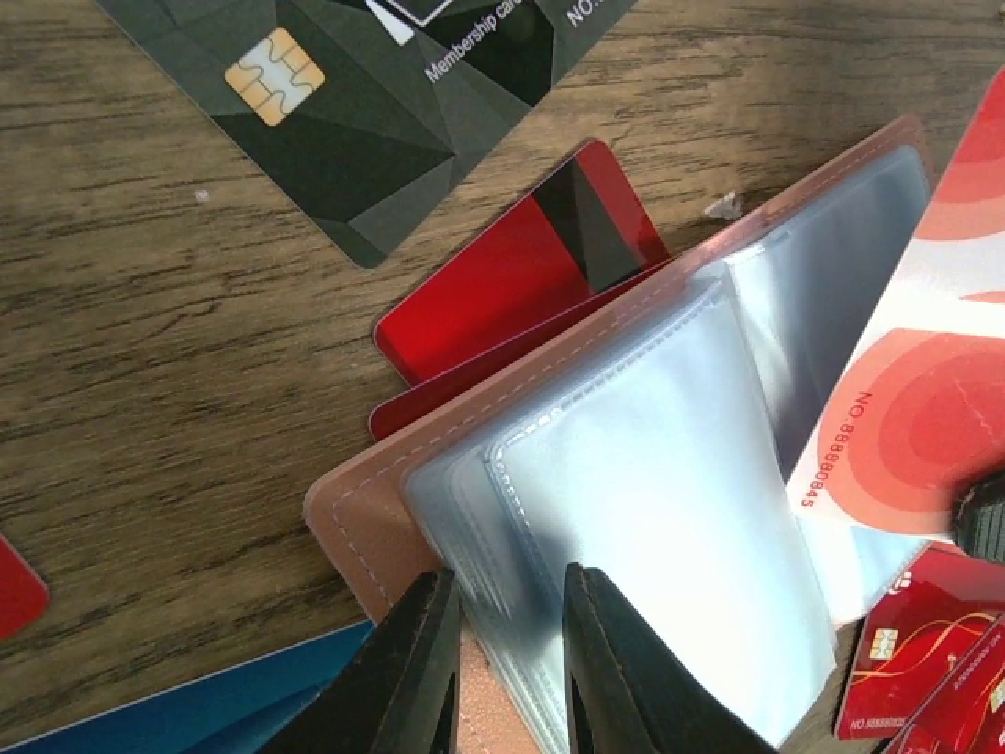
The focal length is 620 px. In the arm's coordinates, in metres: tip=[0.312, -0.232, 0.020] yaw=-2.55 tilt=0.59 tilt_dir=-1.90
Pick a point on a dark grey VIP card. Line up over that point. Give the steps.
Dark grey VIP card: pixel (368, 102)
Where the gripper would land: (512, 606)
Error right in the picture ≈ -0.017 m
Error up in the picture ≈ 0.075 m
Picture right, in the arm's axes = (cos(yaw), sin(yaw)) = (cos(-2.55), sin(-2.55)) = (-0.830, -0.558)
Picture up, in the arm's axes = (-sin(yaw), cos(yaw)) = (0.558, -0.830)
Move = error right × picture right + error up × picture up = -0.017 × (-0.830, -0.558) + 0.075 × (0.558, -0.830) = (0.056, -0.053) m
Target = tip + move = (0.312, -0.232) + (0.056, -0.053) = (0.368, -0.285) m
Length of the move = √(0.056² + (-0.053)²) = 0.077 m
Lined up already (within 0.02 m)? 0.077 ≥ 0.02, so no
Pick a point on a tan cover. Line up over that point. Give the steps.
Tan cover: pixel (361, 522)
Where the gripper would land: (512, 606)
Error right in the picture ≈ -0.021 m
Error up in the picture ≈ 0.014 m
Picture right, in the arm's axes = (cos(yaw), sin(yaw)) = (cos(-2.55), sin(-2.55)) = (-0.830, -0.558)
Picture up, in the arm's axes = (-sin(yaw), cos(yaw)) = (0.558, -0.830)
Move = error right × picture right + error up × picture up = -0.021 × (-0.830, -0.558) + 0.014 × (0.558, -0.830) = (0.025, 0.000) m
Target = tip + move = (0.312, -0.232) + (0.025, 0.000) = (0.337, -0.232) m
Length of the move = √(0.025² + 0.000²) = 0.025 m
Lined up already (within 0.02 m)? 0.025 ≥ 0.02, so no
